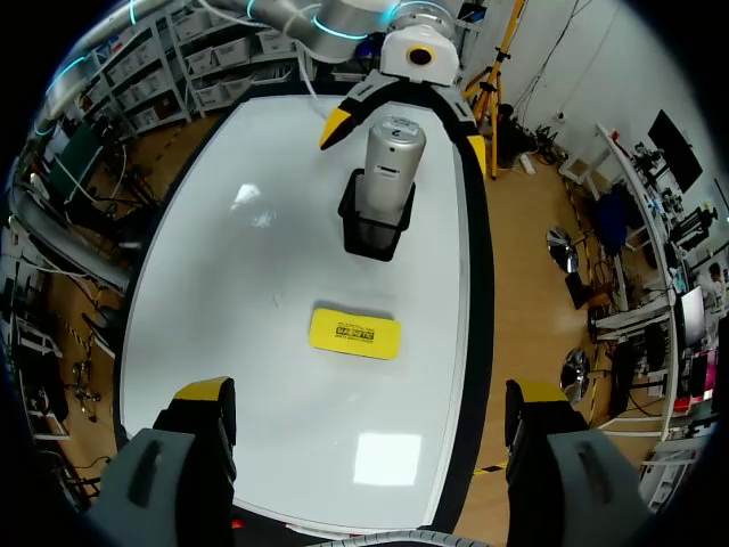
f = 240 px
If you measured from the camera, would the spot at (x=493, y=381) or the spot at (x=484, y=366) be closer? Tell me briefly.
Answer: The nearer one is the spot at (x=484, y=366).
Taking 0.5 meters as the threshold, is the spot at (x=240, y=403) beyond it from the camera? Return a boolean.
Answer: false
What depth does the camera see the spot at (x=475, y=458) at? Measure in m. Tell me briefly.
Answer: I'd say 0.26 meters.
